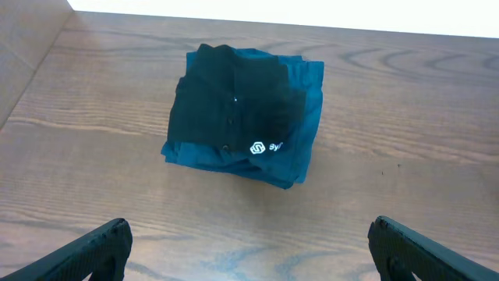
Does the TCP fall short of the black fabric at <238, 108> after 70 centimetres along its heading? Answer in JSON.
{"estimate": false}
What's the sideways correction so the jaws line up with the black fabric at <238, 108>, in centimeters? Answer in JSON. Use signs: + is right.
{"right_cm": -2.2}
